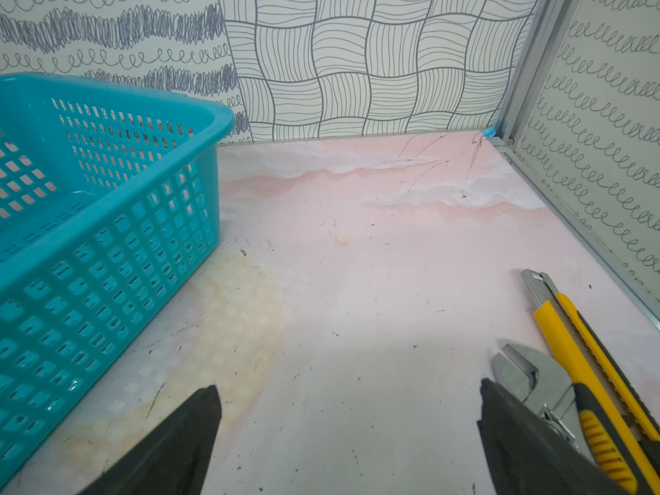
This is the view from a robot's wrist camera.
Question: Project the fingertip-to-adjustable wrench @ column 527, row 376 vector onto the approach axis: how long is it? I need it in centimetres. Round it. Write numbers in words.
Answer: Six centimetres.

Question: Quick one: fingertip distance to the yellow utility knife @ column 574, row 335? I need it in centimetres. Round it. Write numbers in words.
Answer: Eighteen centimetres.

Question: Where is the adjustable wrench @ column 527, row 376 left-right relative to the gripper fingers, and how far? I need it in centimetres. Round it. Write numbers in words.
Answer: Right: eleven centimetres.

